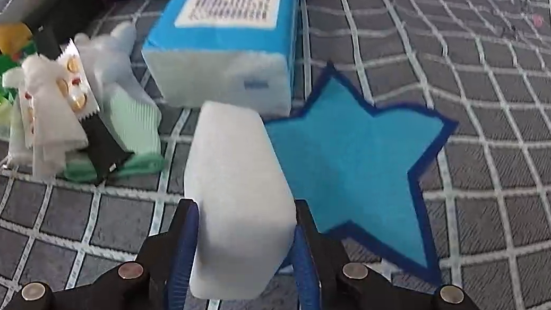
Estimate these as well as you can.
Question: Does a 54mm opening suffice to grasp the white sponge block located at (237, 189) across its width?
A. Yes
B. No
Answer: A

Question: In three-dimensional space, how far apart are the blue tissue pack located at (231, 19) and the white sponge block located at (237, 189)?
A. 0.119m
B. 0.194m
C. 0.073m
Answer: A

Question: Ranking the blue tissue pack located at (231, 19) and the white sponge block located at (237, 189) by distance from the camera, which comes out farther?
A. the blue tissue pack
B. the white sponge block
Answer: A

